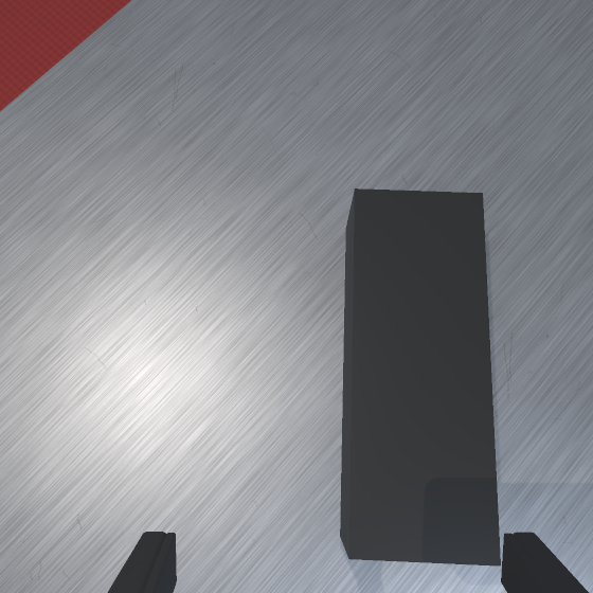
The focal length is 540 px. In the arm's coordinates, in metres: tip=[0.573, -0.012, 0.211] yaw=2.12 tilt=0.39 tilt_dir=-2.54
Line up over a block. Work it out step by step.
Block: at (417, 381)
Spot straight below the gripper: (316, 486)
Error right in the image ≈ 0.038 m
Error up in the image ≈ 0.043 m
Image right, in the arm's axes = (cos(yaw), sin(yaw)) = (cos(2.12), sin(2.12)) = (-0.522, 0.853)
Image up, in the arm's axes = (-sin(yaw), cos(yaw)) = (-0.853, -0.522)
Move = error right · image right + error up · image up = 0.038 · (-0.522, 0.853) + 0.043 · (-0.853, -0.522) = (-0.057, 0.010) m
New position = tip + move = (0.573, -0.012) + (-0.057, 0.010) = (0.516, -0.002) m
Distance to move = √((-0.057)² + 0.010²) = 0.058 m
Lined up to begin with (within 0.02 m)? 0.058 ≥ 0.02, so no
